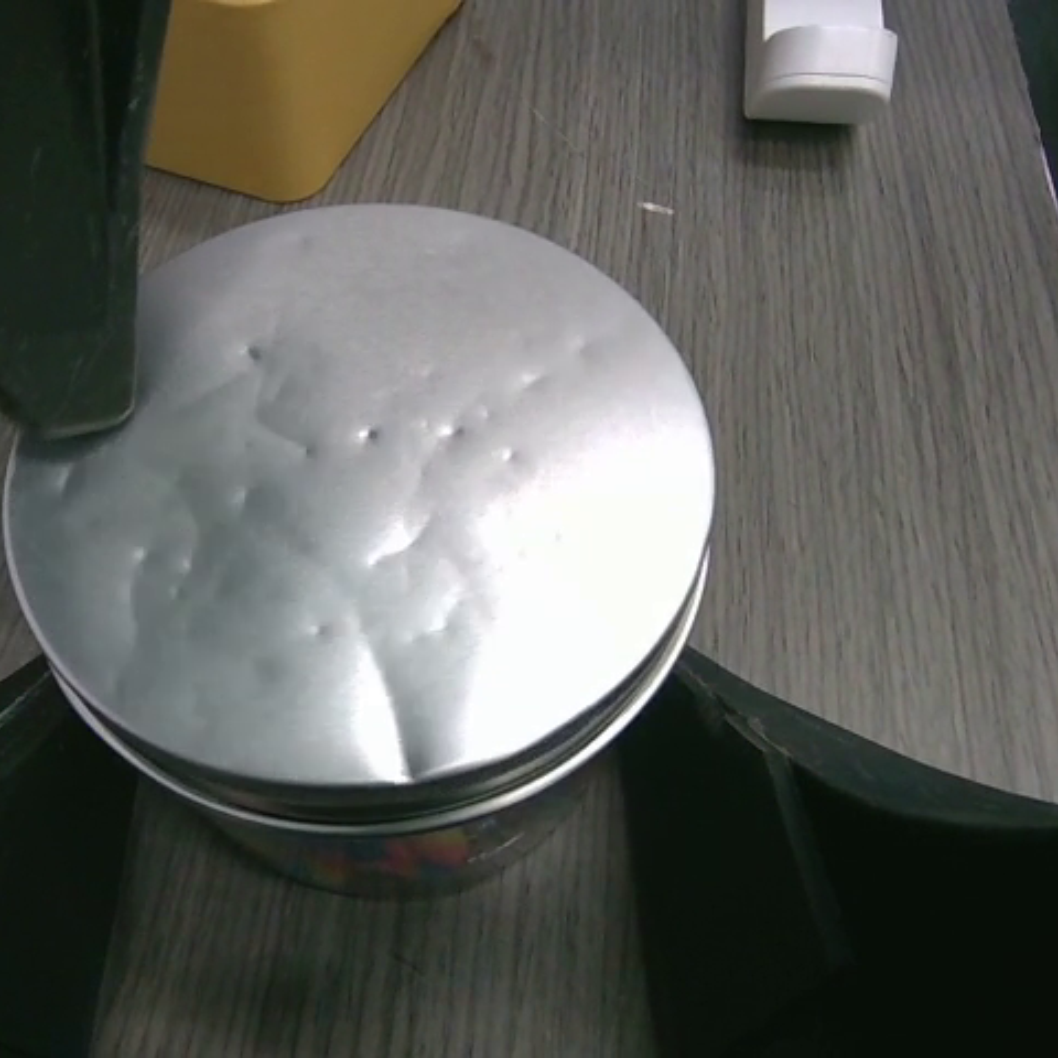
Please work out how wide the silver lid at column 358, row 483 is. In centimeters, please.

7.8 cm.

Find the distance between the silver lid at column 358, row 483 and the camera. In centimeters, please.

9.5 cm.

